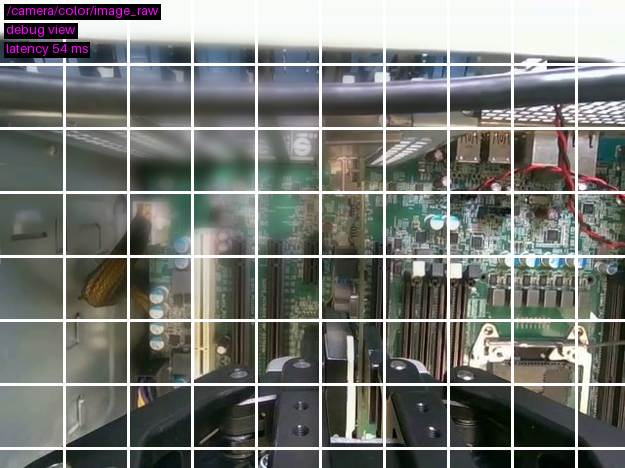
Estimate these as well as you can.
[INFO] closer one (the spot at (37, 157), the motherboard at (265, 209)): spot at (37, 157)
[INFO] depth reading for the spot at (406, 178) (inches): 8.8
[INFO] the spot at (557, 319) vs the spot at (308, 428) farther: spot at (557, 319)
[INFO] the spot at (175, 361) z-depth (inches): 8.8
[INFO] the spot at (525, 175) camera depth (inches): 8.8
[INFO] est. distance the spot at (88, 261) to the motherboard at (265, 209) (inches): 3.7
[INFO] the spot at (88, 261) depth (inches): 7.0
